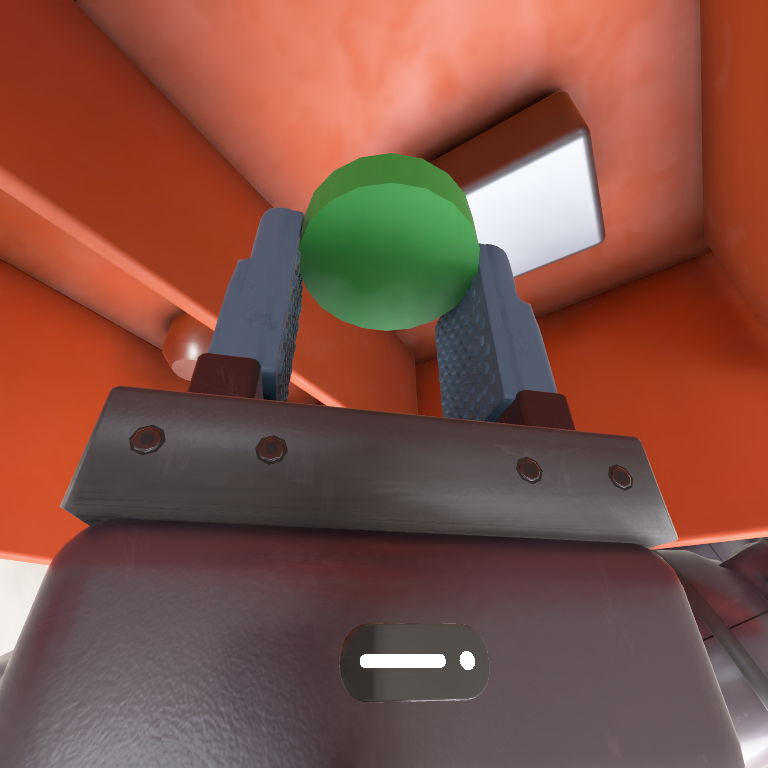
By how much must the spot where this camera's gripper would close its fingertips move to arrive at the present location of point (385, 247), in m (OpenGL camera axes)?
(0.002, 0.001, 0.024)

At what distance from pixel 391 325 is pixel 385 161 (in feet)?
0.15

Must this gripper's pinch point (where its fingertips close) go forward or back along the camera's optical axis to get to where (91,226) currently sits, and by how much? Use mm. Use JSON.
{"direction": "forward", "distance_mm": 39}

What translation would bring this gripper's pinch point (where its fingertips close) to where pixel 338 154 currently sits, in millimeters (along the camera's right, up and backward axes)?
(-27, 111, -129)

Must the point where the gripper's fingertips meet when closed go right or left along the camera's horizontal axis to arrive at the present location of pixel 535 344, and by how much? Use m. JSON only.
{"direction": "right", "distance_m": 0.037}

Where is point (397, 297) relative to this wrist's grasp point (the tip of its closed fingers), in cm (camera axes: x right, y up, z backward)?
(0.5, -0.8, 1.0)

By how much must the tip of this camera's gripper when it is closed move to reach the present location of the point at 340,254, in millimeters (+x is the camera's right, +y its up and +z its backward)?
(-10, 0, 22)

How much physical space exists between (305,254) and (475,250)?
0.04 metres

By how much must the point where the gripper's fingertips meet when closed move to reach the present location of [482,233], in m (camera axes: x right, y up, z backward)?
(0.061, 0.058, -0.119)

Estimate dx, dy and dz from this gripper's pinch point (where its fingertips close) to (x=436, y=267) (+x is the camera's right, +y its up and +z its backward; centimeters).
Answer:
(1.5, -0.2, 1.9)

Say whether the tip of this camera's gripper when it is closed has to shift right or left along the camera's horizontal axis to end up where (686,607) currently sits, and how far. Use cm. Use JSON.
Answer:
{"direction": "right", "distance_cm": 4.8}

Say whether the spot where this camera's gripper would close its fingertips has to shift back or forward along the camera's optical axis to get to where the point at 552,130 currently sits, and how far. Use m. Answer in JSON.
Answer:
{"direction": "forward", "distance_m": 0.082}

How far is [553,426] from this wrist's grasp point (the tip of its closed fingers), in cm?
7.1

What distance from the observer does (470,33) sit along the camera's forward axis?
207 millimetres

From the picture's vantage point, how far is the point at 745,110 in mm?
191

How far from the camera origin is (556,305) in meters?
0.37

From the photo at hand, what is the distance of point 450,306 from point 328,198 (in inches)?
1.82

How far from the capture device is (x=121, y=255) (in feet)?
0.57

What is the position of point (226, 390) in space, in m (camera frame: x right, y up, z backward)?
(-0.028, -0.001, -0.072)

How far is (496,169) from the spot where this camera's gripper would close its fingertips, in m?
0.14
